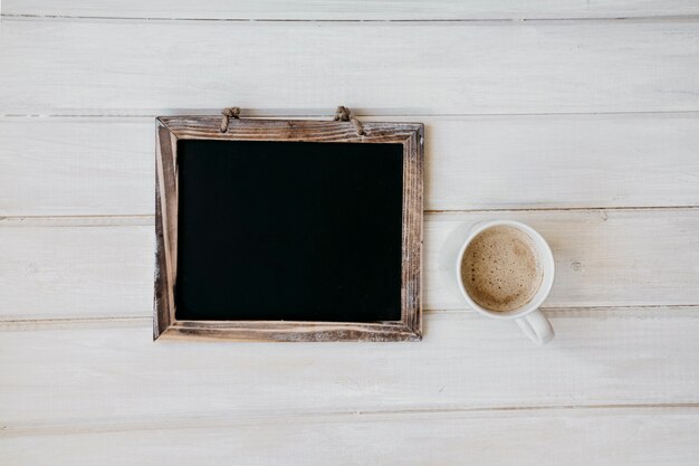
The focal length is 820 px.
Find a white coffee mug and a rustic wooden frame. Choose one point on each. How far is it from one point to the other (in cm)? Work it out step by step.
White coffee mug: pixel (532, 307), depth ≈ 69.8 cm
Rustic wooden frame: pixel (287, 132), depth ≈ 73.8 cm
Offset across the image ≈ 26.3 cm
Depth offset = 73.8 − 69.8 = 4.0 cm
Distance = √(offset across the image² + depth offset²) = √(26.3² + 4.0²) = 26.6 cm
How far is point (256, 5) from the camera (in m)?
0.753
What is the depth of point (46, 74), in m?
0.748
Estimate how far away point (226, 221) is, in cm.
74.0
